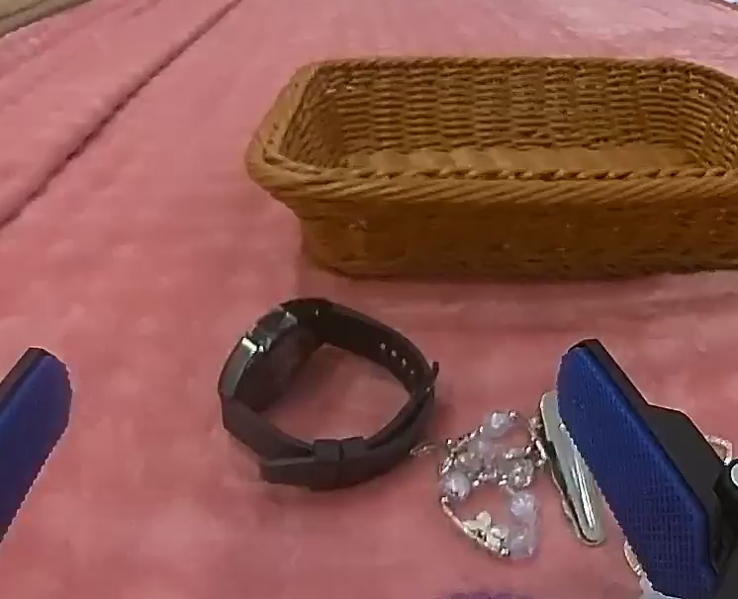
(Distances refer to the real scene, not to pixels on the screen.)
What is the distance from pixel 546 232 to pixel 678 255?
72mm

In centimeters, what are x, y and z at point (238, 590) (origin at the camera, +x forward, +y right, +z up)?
(15.6, -3.4, -8.4)

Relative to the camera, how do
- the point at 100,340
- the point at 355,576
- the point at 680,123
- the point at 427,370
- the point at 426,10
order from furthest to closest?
the point at 426,10 > the point at 680,123 > the point at 100,340 > the point at 427,370 > the point at 355,576

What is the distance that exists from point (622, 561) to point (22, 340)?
24.3 cm

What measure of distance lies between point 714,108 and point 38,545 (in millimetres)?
419

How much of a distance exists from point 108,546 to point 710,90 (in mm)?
407

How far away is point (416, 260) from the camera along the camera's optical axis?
10.45 inches

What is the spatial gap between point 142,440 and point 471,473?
11.0cm

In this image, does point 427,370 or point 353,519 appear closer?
point 353,519

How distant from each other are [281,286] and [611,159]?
0.733 ft

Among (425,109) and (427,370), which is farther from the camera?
(425,109)

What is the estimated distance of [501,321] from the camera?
0.252 m

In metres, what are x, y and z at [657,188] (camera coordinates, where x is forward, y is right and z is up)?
(0.217, 0.114, 0.039)

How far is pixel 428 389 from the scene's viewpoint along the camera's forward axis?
200mm

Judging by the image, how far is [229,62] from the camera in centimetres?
58.2

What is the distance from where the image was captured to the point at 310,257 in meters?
0.292

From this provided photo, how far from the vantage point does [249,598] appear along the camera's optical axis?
154 millimetres

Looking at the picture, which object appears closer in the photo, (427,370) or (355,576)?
(355,576)

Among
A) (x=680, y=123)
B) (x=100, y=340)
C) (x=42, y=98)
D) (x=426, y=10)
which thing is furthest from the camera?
(x=426, y=10)

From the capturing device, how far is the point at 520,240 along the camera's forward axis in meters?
0.250

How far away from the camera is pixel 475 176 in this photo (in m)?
0.225

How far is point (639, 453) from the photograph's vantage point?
0.086m

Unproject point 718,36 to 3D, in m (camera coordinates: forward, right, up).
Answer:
(0.677, 0.489, 0.330)
